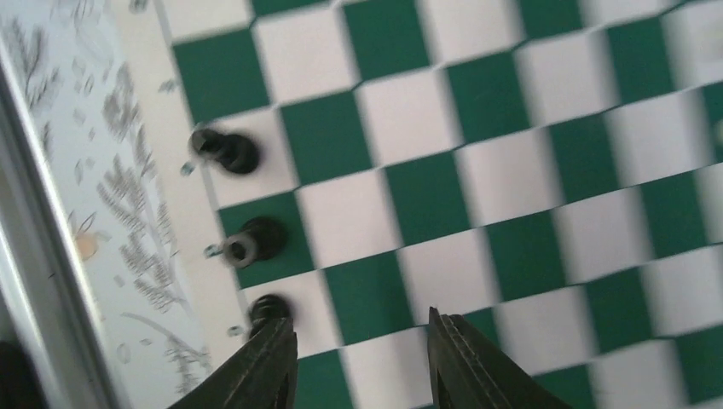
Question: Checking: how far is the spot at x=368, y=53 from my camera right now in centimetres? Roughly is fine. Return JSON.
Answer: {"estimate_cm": 16}

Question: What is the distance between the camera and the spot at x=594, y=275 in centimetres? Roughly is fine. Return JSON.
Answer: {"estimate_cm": 17}

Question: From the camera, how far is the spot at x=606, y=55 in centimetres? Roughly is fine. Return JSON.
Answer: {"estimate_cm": 16}

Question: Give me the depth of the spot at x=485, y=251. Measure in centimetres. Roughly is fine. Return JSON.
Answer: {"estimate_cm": 17}

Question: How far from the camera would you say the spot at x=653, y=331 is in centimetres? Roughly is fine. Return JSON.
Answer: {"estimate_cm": 17}

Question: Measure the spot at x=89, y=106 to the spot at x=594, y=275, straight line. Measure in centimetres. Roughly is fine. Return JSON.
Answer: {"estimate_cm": 24}

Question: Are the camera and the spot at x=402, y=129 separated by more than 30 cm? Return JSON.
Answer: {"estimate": false}

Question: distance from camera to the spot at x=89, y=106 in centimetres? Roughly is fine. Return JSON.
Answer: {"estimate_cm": 16}

